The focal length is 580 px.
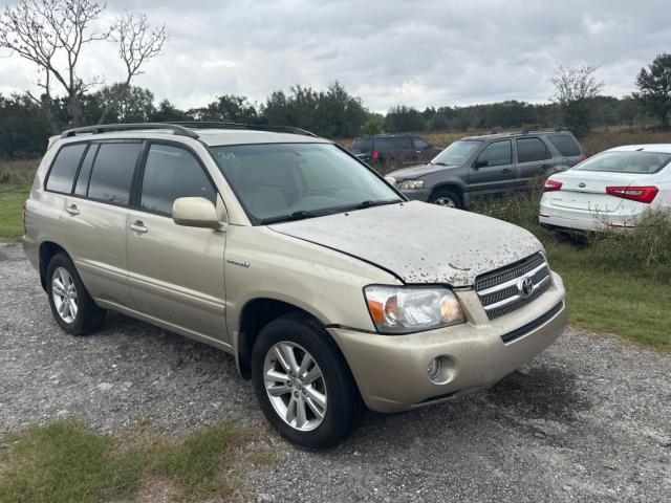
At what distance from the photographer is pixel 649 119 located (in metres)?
37.9

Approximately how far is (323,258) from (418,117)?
54226mm

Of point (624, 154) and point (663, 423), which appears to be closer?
point (663, 423)

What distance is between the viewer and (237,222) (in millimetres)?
3504

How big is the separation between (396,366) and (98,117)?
1677 inches

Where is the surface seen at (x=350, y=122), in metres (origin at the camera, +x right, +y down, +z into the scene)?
(1.33, -11.34, 50.66)

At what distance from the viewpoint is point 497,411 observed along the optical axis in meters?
3.67

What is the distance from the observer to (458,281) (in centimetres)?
298

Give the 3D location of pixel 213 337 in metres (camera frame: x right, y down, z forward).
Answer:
(-0.80, 0.57, 3.78)

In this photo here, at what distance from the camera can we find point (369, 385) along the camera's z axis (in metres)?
2.90

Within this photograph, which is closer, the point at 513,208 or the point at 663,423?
the point at 663,423

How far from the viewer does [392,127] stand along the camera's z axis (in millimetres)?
55781

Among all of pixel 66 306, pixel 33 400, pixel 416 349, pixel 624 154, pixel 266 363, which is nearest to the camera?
pixel 416 349

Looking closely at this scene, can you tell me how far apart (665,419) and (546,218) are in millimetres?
4873

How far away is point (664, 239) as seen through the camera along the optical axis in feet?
22.0

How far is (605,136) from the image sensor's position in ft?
76.9

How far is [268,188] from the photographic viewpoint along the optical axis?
12.6 ft

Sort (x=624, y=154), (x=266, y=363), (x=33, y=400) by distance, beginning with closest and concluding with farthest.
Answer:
(x=266, y=363) → (x=33, y=400) → (x=624, y=154)

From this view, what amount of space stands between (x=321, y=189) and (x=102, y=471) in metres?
2.21

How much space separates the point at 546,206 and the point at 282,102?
148 ft

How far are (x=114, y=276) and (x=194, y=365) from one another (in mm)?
918

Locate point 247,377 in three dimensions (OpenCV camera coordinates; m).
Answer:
(-0.55, 0.80, 3.65)
